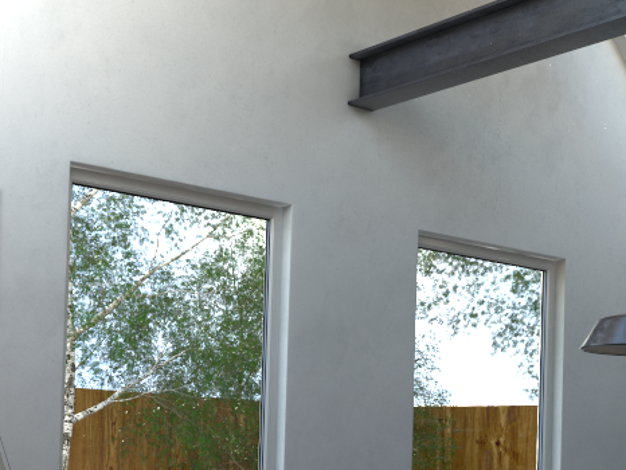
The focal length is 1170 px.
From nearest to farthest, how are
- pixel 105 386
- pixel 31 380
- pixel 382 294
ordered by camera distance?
pixel 31 380
pixel 105 386
pixel 382 294

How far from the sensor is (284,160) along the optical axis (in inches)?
185

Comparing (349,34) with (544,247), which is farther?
(544,247)

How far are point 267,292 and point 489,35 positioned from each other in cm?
126

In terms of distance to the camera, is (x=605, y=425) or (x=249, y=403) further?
(x=605, y=425)

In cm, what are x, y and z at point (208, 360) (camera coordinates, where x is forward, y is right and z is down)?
(447, -40, 48)

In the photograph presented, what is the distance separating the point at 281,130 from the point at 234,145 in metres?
0.25

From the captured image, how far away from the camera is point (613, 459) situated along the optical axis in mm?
5834

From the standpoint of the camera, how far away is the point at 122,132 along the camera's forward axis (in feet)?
13.9

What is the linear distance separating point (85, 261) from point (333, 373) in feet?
3.78

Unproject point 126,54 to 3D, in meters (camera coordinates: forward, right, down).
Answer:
(4.30, -0.66, -0.64)

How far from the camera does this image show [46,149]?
159 inches

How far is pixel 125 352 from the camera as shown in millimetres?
4236

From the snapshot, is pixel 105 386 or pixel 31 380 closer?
pixel 31 380

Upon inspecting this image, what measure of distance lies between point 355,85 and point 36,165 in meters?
1.53

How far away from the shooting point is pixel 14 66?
400 centimetres

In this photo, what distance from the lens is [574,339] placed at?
5735 millimetres

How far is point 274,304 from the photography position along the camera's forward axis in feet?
15.3

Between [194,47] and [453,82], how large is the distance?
0.99m

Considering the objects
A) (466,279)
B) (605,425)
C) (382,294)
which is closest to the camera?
(382,294)

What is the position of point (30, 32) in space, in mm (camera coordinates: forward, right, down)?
(4063, -948, -676)

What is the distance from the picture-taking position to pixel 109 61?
4.25 m

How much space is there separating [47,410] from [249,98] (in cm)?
148
